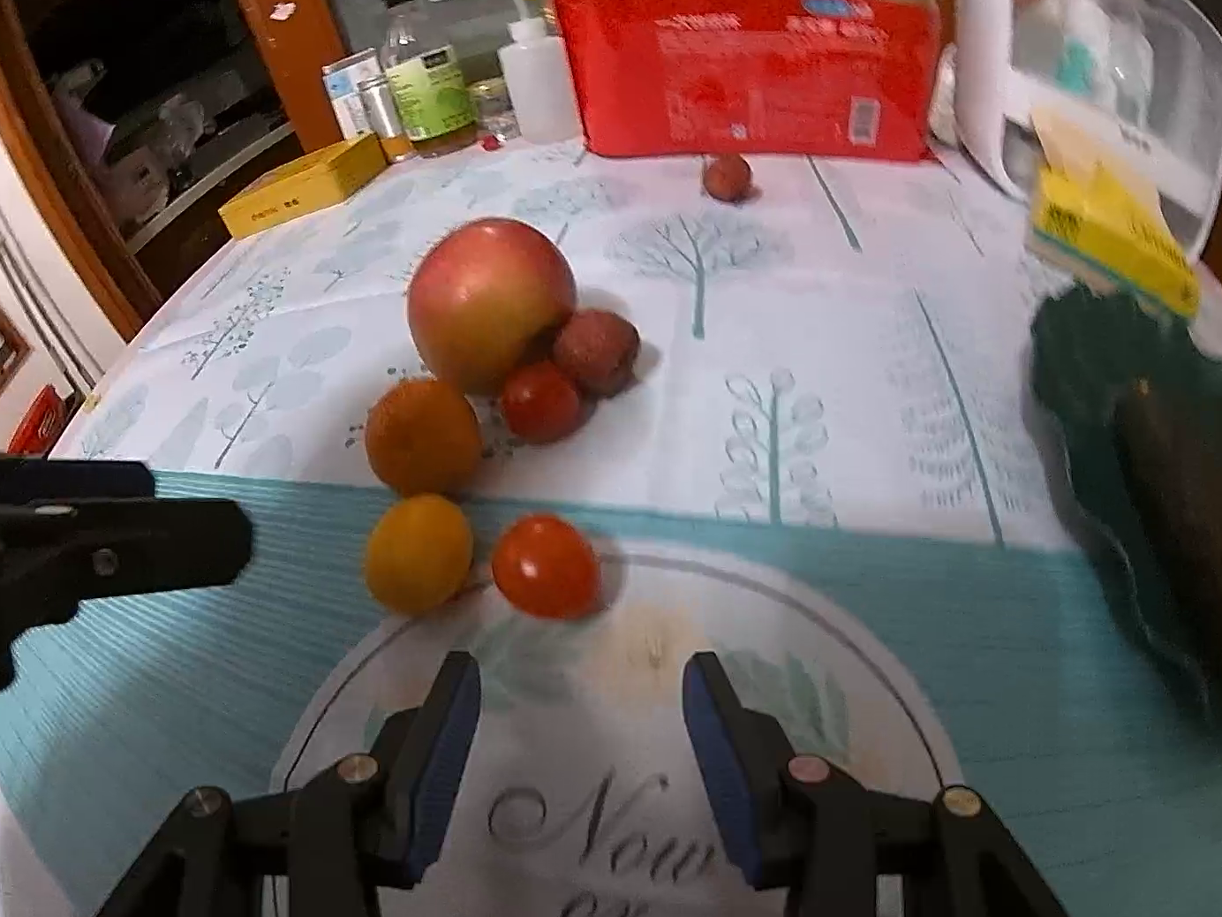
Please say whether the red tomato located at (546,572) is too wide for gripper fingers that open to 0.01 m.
yes
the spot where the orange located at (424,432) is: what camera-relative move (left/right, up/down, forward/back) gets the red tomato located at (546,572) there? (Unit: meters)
left by 0.040 m / up by 0.041 m / forward by 0.023 m
